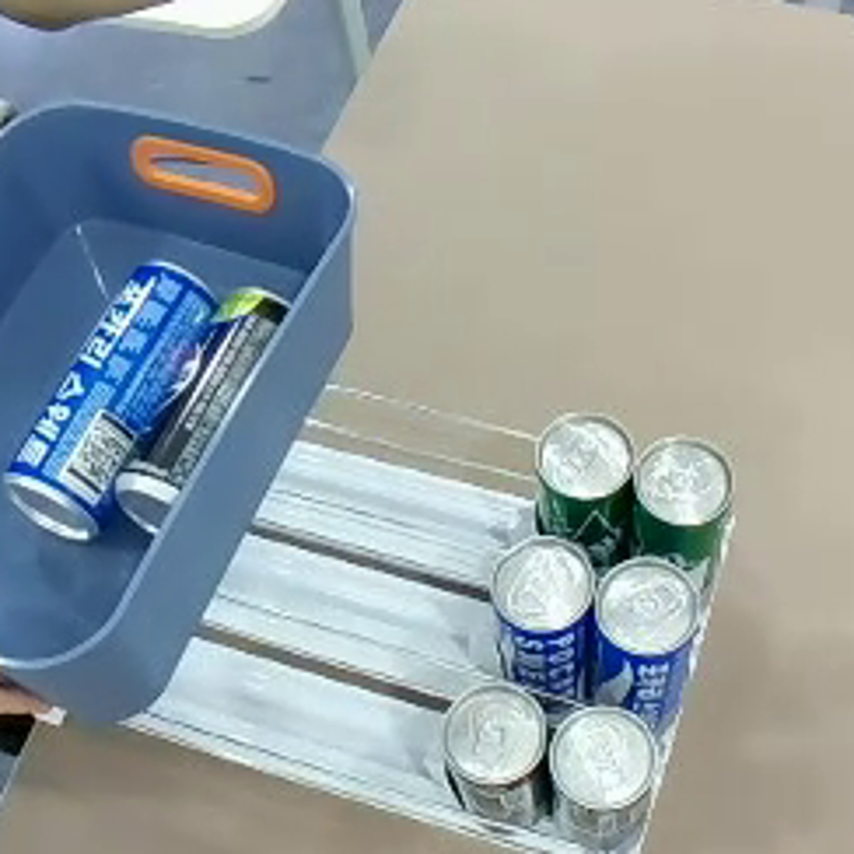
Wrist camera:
If the blue can located at (106, 407) is towed to the right on screen, is it being pulled toward the dark can located at (246, 327)?
=> yes
Hauling the dark can located at (246, 327) over to the blue can located at (106, 407), which side of the dark can located at (246, 327) is the leading side, left or right?
=> left
